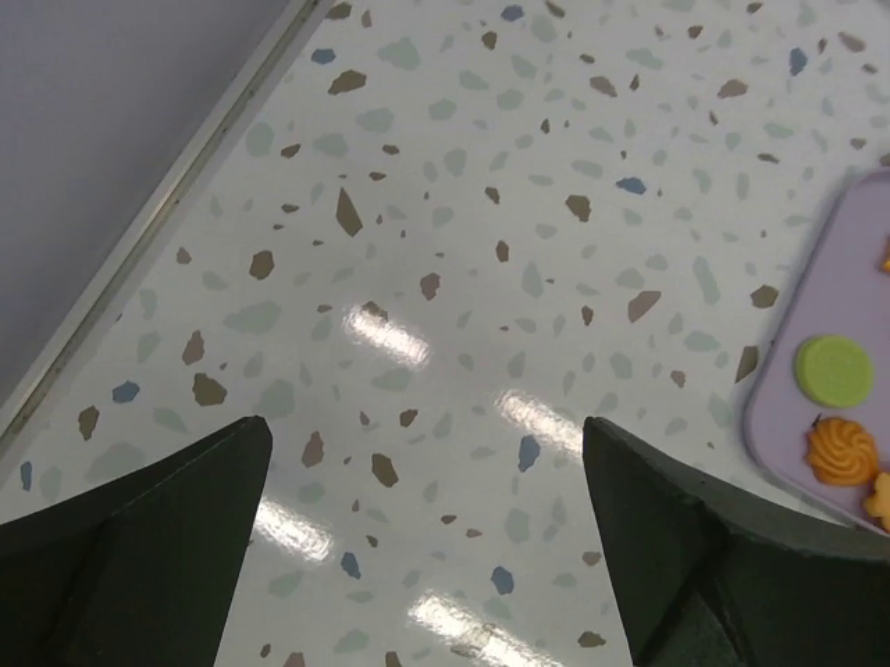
Is the gripper's horizontal pixel coordinate smaller or larger than the green cookie's, when x is measured from the left edge of the camera image? smaller
Would the lilac tray at (842, 298) mostly fit inside a crop of the image's left half? no
Suppose two grippers wait at opposite side edges of the image. Which one, left or right, has the longer reach to the green cookie? left
Which direction of camera yaw, left or right, would bring the lilac tray at (842, 298) closer to the middle of the image? right
